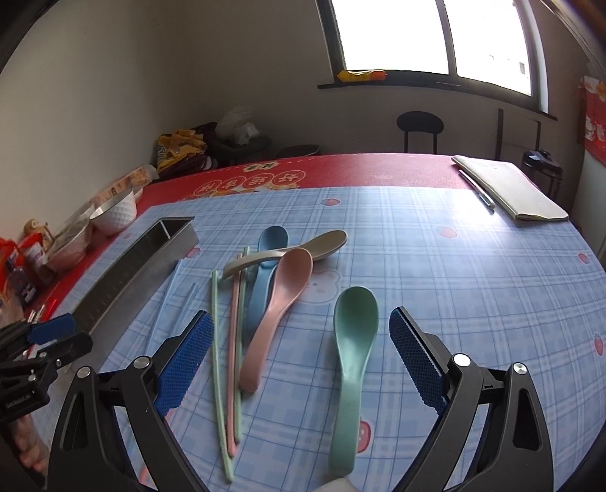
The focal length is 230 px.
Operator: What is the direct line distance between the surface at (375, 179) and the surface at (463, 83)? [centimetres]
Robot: roughly 119.8 cm
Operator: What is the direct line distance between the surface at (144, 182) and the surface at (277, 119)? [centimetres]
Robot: roughly 79.0 cm
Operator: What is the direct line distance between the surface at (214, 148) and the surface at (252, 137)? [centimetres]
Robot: roughly 19.9 cm
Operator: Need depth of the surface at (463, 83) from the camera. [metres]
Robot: roughly 0.801 m
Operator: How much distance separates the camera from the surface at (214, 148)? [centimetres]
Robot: roughly 99.7 cm
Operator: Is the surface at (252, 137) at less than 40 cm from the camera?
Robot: no
